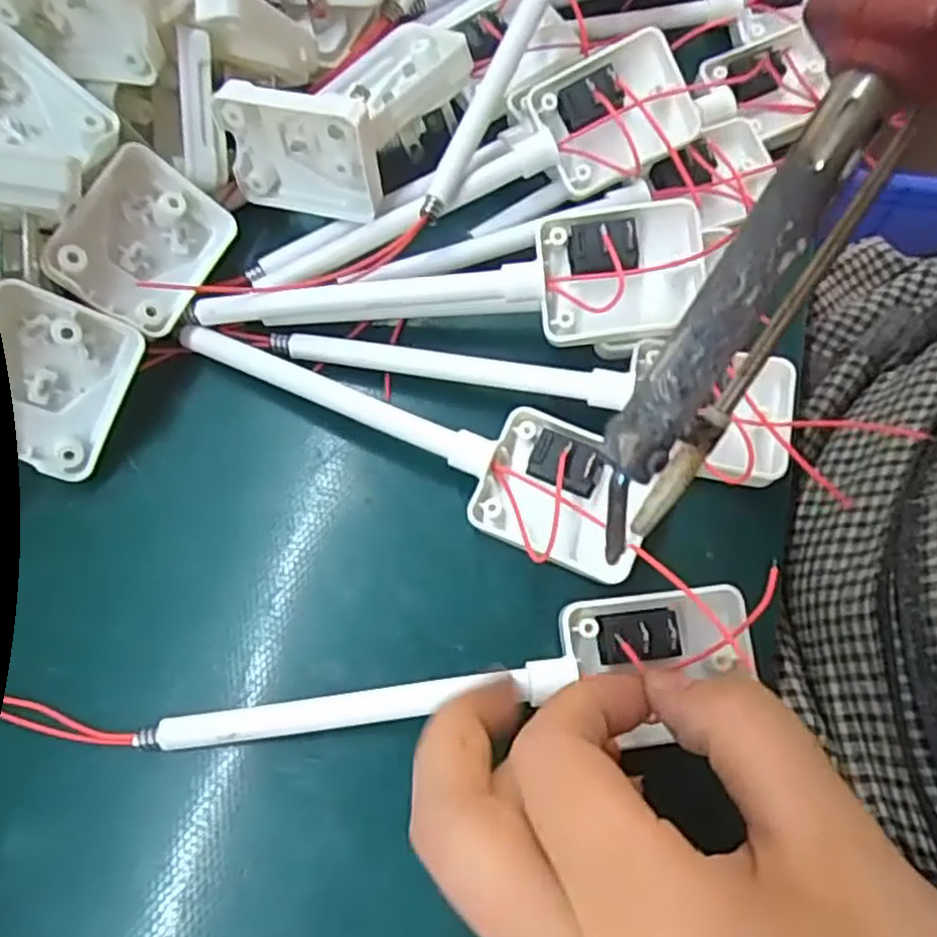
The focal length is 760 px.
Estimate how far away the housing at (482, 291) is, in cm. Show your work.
Edges: (194, 320), (706, 262)
True size ~ 15.2 cm
Size in pixels = sqrt((706 - 194)**2 + (320 - 262)**2) = 515 px
Distance from the camera = focal length * true size / size in pixels = 760 * 15.2 / 515 = 22.4 cm
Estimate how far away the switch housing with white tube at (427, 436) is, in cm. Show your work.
Edges: (180, 332), (603, 514)
True size ~ 13.4 cm
Size in pixels = sqrt((603 - 180)**2 + (514 - 332)**2) = 460 px
Distance from the camera = focal length * true size / size in pixels = 760 * 13.4 / 460 = 22.1 cm
